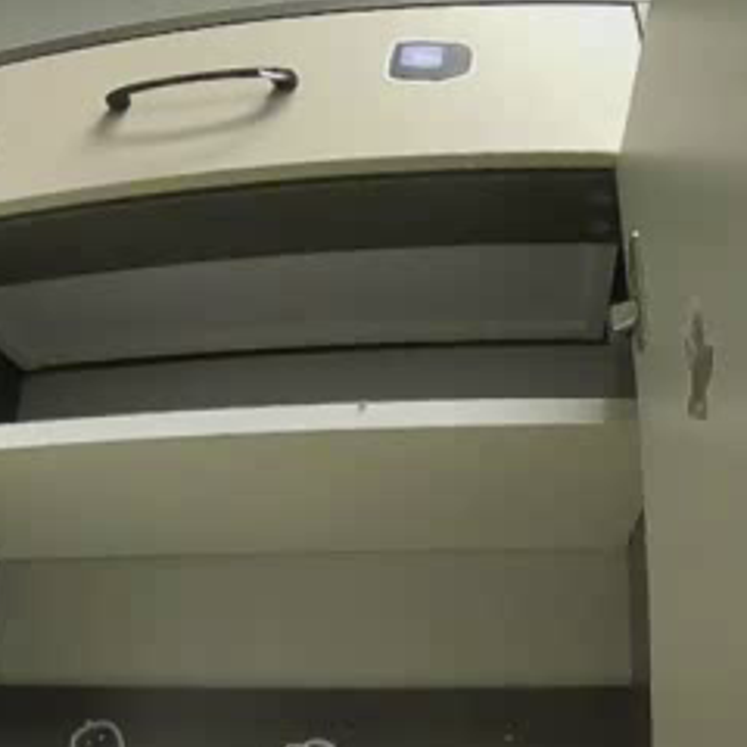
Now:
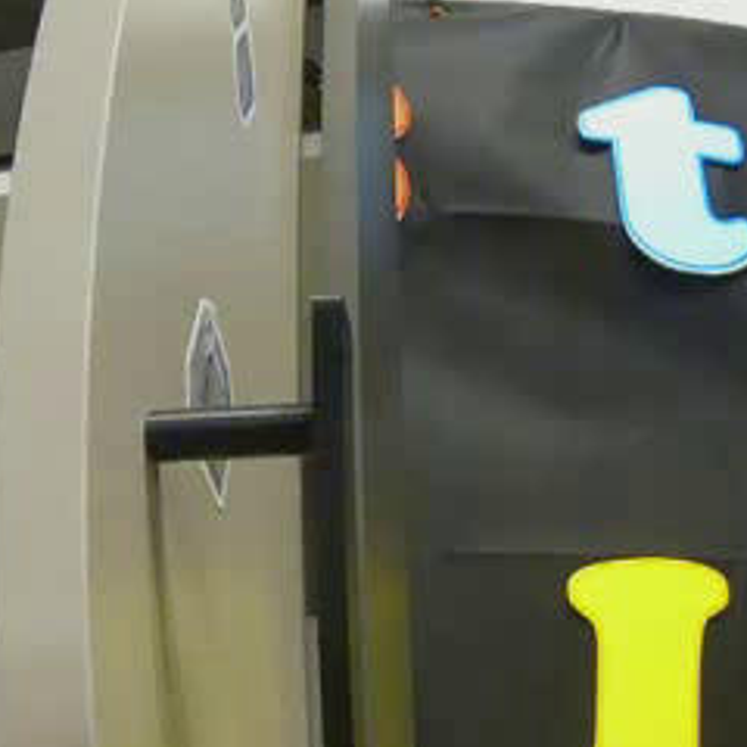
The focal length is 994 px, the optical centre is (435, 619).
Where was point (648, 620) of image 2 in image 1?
out of view
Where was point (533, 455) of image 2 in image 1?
hidden
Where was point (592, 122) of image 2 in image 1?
out of view
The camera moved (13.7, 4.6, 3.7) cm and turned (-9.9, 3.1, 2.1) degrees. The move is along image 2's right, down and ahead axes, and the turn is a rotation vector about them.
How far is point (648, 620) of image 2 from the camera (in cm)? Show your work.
In image 1: out of view, so can't triangulate
Depth by eye ≈ 94.4 cm
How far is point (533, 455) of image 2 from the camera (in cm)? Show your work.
In image 1: hidden, so can't triangulate
Depth by eye ≈ 93.9 cm
